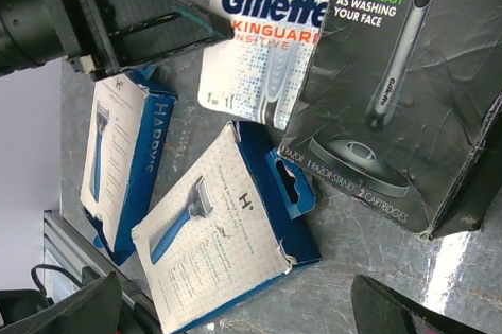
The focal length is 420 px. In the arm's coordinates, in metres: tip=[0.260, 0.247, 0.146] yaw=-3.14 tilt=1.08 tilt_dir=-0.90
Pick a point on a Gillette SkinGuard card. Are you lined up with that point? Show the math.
Gillette SkinGuard card: pixel (254, 72)
Going straight down, the gripper lands at: (414, 248)
Offset right in the image ≈ -0.102 m
Offset up in the image ≈ 0.113 m
Image right, in the arm's axes = (cos(yaw), sin(yaw)) = (cos(-3.14), sin(-3.14)) = (-1.000, -0.002)
Image up, in the arm's axes = (-sin(yaw), cos(yaw)) = (0.002, -1.000)
Move = offset right × image right + offset up × image up = -0.102 × (-1.000, -0.002) + 0.113 × (0.002, -1.000) = (0.102, -0.113) m
Goal = tip + move = (0.260, 0.247) + (0.102, -0.113) = (0.362, 0.134) m
Distance to move = √(0.102² + (-0.113)²) = 0.152 m
Lined up (within 0.02 m)? 0.152 ≥ 0.02, so no
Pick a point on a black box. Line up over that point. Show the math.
Black box: pixel (437, 70)
Going straight down, the gripper lands at: (414, 248)
Offset right in the image ≈ 0.033 m
Offset up in the image ≈ 0.083 m
Image right, in the arm's axes = (cos(yaw), sin(yaw)) = (cos(-3.14), sin(-3.14)) = (-1.000, -0.002)
Image up, in the arm's axes = (-sin(yaw), cos(yaw)) = (0.002, -1.000)
Move = offset right × image right + offset up × image up = 0.033 × (-1.000, -0.002) + 0.083 × (0.002, -1.000) = (-0.033, -0.083) m
Goal = tip + move = (0.260, 0.247) + (-0.033, -0.083) = (0.227, 0.164) m
Distance to move = √((-0.033)² + (-0.083)²) = 0.089 m
Lined up before moving (within 0.02 m)? 0.089 ≥ 0.02, so no
